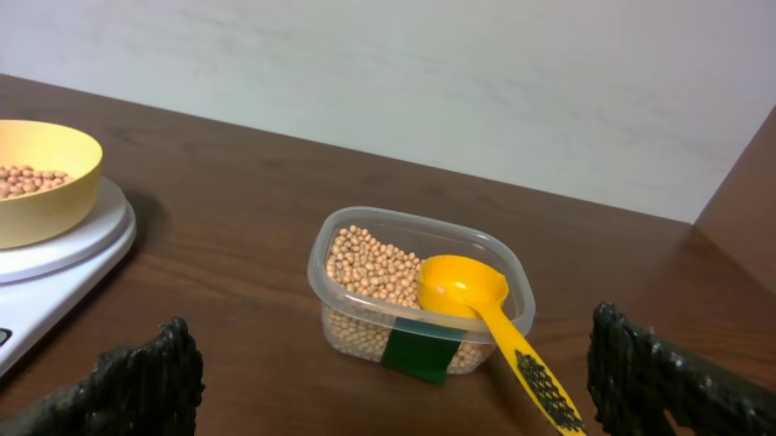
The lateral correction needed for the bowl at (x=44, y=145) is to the left.
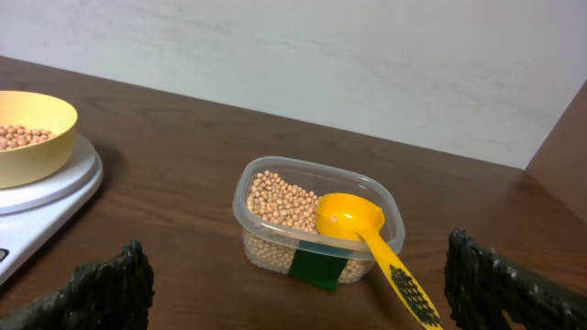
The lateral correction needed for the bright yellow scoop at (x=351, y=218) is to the right.
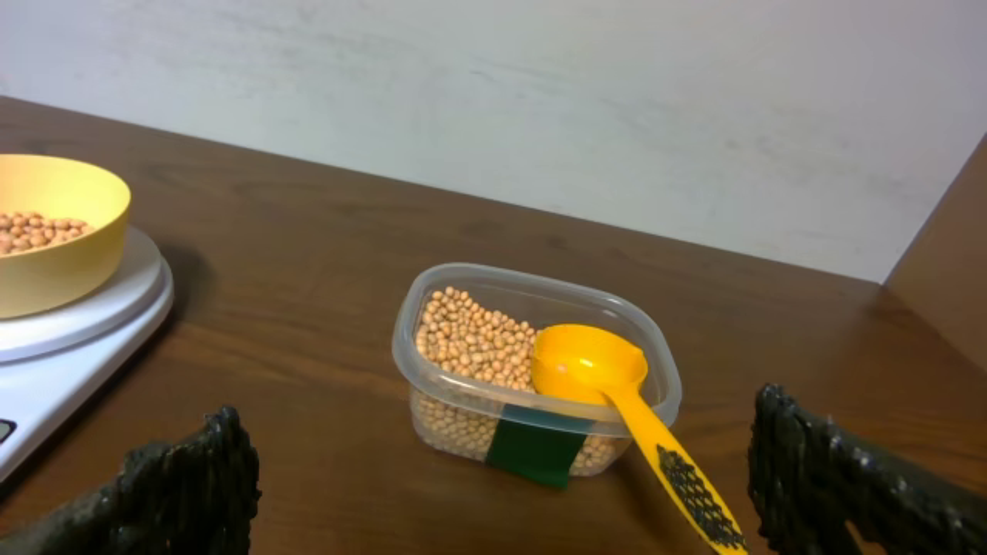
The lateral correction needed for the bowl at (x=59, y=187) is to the left.
